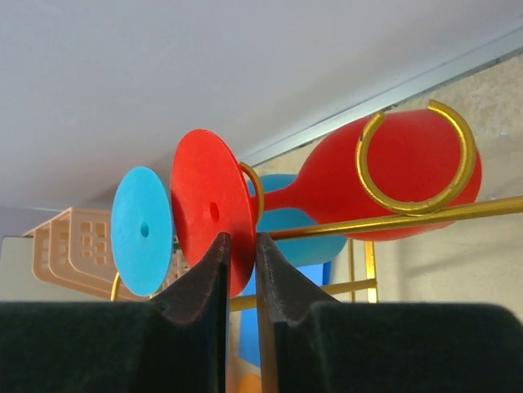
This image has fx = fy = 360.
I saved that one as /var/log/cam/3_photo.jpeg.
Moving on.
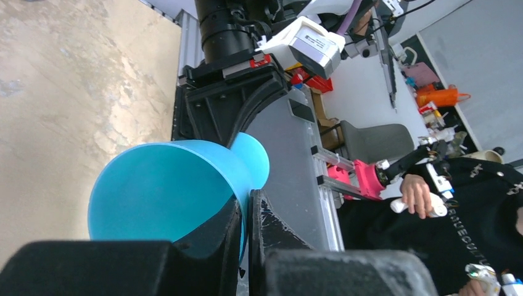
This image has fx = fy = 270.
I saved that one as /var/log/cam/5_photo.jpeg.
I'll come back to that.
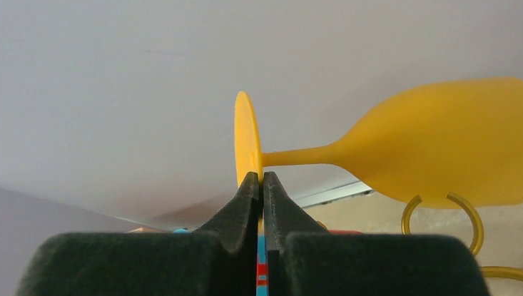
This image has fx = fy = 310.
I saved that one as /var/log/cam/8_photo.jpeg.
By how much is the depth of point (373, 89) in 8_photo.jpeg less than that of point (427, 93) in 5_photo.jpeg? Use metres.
2.140 metres
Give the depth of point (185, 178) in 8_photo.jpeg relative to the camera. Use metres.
0.607 metres
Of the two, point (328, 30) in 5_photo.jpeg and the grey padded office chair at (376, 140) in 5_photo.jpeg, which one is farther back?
the grey padded office chair at (376, 140) in 5_photo.jpeg
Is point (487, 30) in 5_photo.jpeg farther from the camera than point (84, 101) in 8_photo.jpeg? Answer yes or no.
yes
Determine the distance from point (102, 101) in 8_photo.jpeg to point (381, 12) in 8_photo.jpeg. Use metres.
0.328 metres
